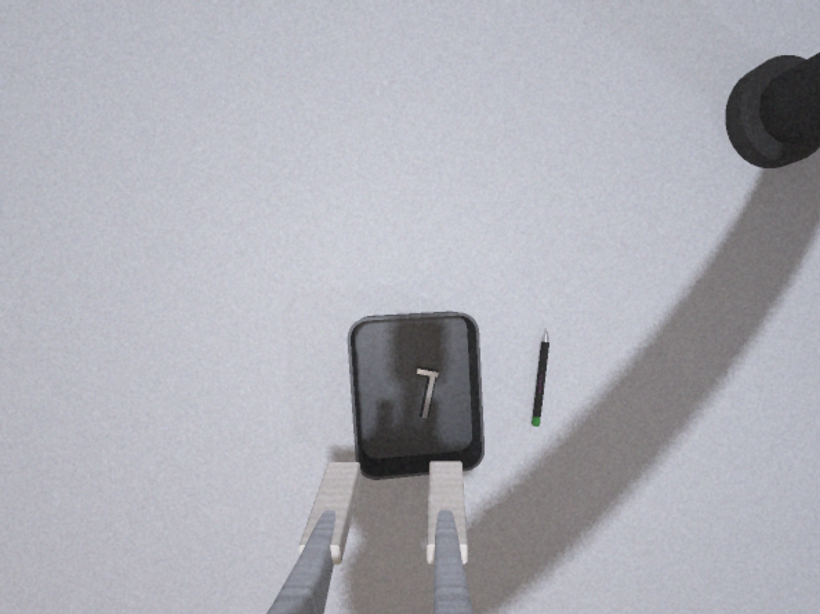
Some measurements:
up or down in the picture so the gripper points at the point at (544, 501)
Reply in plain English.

Needs to go down.

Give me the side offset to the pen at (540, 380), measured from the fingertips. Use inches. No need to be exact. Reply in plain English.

Something like 4 inches to the right.

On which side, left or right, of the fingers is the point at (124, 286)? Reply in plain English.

Confirmed: left.

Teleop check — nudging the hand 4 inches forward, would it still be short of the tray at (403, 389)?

yes

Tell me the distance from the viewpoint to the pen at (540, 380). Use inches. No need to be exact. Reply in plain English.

Depth: 14 inches.

